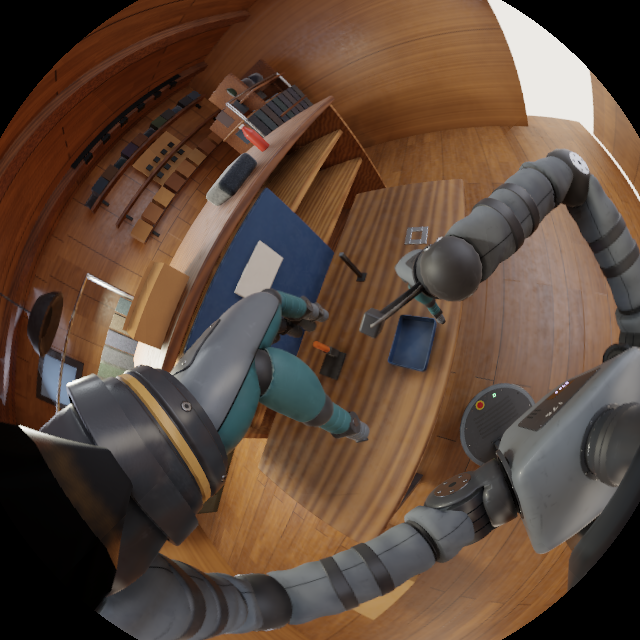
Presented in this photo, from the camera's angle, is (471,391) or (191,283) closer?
(191,283)

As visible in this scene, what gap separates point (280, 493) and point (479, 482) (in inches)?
78.71

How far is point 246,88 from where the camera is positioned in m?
1.435

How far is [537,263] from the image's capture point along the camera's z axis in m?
0.987

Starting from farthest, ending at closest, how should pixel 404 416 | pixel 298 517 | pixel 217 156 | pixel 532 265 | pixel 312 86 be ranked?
1. pixel 217 156
2. pixel 312 86
3. pixel 298 517
4. pixel 532 265
5. pixel 404 416

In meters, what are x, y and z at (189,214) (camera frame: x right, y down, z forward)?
(-1.966, -1.589, 2.679)

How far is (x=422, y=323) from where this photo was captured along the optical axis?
64.7 cm

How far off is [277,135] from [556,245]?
7.187 feet

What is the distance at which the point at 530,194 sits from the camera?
0.402ft

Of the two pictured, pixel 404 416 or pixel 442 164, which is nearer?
pixel 404 416

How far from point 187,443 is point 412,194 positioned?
3.703 ft

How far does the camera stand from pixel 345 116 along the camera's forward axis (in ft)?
7.656

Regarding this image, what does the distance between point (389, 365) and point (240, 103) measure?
10.341 ft

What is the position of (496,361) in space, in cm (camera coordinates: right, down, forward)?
(107.0, 25.2, 103.1)

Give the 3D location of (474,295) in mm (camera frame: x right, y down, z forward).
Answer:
(1054, -167, 1254)

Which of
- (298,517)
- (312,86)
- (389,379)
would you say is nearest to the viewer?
(389,379)

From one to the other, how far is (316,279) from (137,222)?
257.2 cm

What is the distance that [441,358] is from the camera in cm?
57.5

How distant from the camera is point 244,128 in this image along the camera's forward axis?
37.10 inches

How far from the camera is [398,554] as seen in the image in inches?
4.84

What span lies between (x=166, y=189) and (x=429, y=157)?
3368 millimetres

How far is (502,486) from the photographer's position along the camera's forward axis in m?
0.132

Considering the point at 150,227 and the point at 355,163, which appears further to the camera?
the point at 150,227
